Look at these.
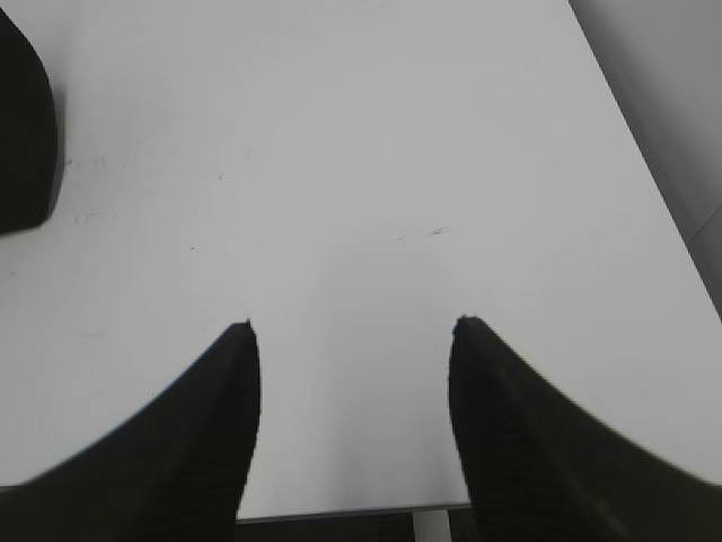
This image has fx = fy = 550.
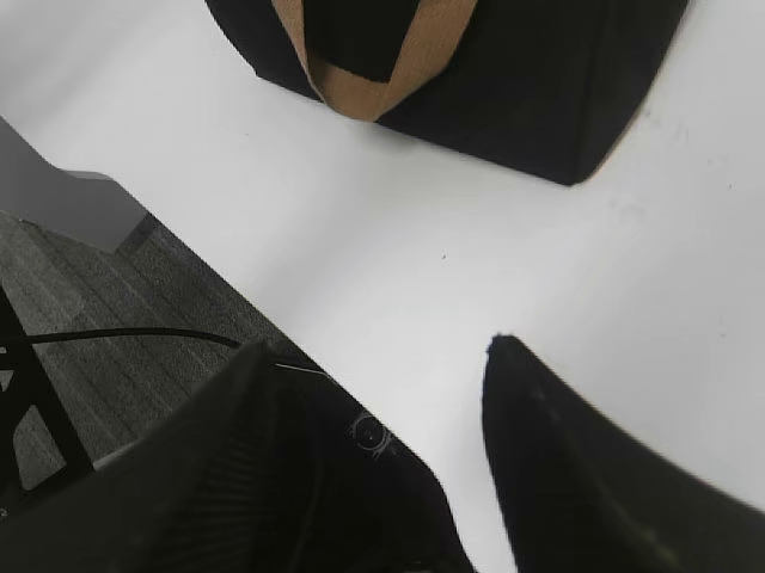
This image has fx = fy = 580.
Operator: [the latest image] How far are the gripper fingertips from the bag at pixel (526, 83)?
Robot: ~20.3 cm
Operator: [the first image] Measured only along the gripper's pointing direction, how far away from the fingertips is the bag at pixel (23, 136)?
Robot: ~27.5 cm
